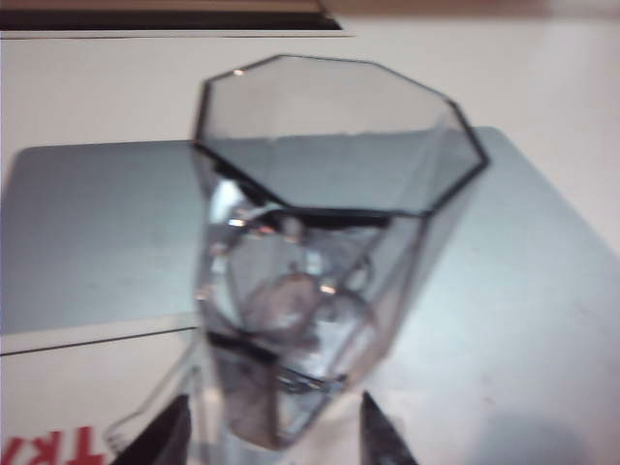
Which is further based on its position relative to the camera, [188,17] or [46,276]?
[188,17]

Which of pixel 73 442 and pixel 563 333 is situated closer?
pixel 73 442

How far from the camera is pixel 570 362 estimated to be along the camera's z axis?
0.197 m

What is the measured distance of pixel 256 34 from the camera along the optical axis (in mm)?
455

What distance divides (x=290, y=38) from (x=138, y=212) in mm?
307

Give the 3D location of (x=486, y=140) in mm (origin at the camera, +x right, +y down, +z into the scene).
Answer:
(123, -68, 322)

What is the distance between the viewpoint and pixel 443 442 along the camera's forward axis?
0.546ft

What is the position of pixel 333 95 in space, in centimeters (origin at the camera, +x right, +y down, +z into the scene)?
(1.3, -12.0, 38.3)

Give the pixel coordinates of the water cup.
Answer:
[320, 243]

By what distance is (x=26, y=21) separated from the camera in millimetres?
420

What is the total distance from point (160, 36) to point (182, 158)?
23.1 cm

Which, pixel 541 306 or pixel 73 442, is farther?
pixel 541 306

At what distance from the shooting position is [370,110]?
0.368m

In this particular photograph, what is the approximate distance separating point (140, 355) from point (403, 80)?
0.341m

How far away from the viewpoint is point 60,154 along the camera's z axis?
0.255 m

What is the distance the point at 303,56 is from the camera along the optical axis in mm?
422

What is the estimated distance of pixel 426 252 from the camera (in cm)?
23.3

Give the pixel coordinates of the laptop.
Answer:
(88, 223)

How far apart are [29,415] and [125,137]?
20.5 cm
